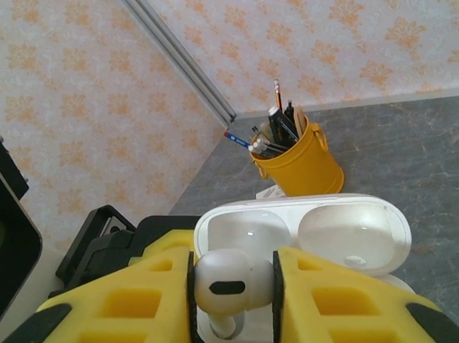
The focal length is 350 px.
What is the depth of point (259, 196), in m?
0.585
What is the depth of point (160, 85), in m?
0.834
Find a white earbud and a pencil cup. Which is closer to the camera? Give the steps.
White earbud: at (234, 280), depth ~ 8.0 cm
Pencil cup: at (307, 169), depth ~ 47.6 cm
Compare the depths: 8.0 < 47.6
Closer to the camera: white earbud
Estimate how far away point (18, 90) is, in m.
0.644
